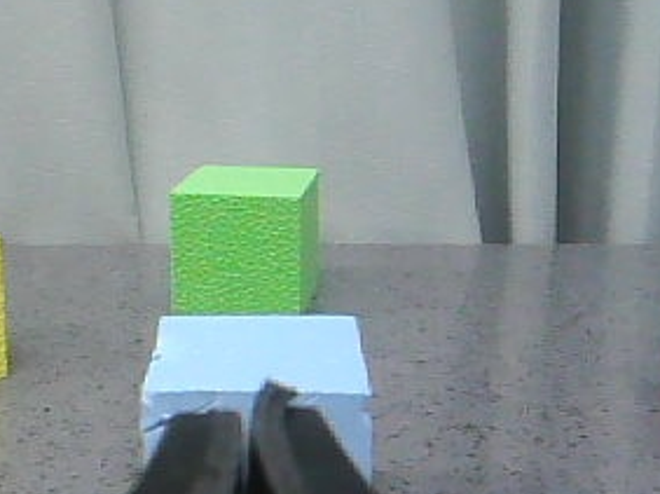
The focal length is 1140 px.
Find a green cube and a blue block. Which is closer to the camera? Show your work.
Green cube: pixel (244, 221), depth ≈ 51.3 cm
Blue block: pixel (211, 361), depth ≈ 31.6 cm
Depths: 31.6 < 51.3
Closer to the camera: blue block
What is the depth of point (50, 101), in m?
0.636
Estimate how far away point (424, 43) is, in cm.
63.0
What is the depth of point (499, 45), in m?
0.647
